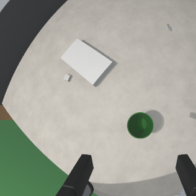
**Please report the distance between the lens and the surface at 119,35.**
541mm

**What's the distance to the block seen at 67,77 from the camera position?**
562mm

**For this image, determine the depth of the surface at 64,13.**
679mm

**Which of the box seen at 87,62 and the cup seen at 140,125 is at the front, depth-wise?**
the cup

**Work out how far the surface at 106,143 is from the camera's viewpoint.**
485mm

**What depth would a depth sensor at the camera report for the surface at 144,181?**
415mm

**Find out if the surface at 166,66 is farther than 700mm from the camera**
no

